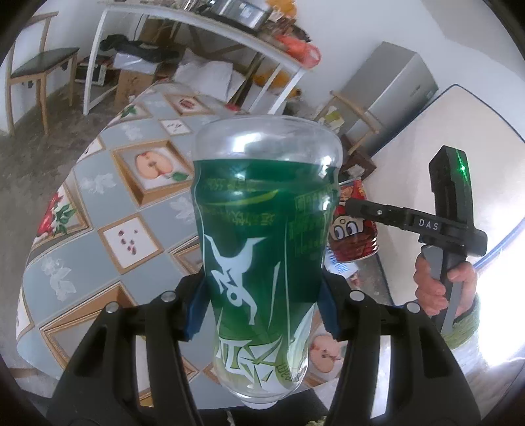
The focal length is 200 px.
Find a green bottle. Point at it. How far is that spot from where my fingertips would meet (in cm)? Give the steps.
Where the fingertips would meet: at (263, 261), depth ≈ 13.1 cm
Green bottle: at (263, 249), depth ≈ 7.8 cm
Forward = object depth - fingertip depth = 7.8 - 13.1 = -5.3 cm
Right of the fingertips ≈ 0.0 cm
Down from the fingertips ≈ -1.9 cm
Total distance = √(forward² + right² + down²) = √((-5.3)² + 0.0² + (-1.9)²) = 5.6 cm
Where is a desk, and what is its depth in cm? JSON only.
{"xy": [108, 230], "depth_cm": 19.7}
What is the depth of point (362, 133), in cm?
178.9
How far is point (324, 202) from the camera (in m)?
0.08
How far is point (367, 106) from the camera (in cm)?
157.7
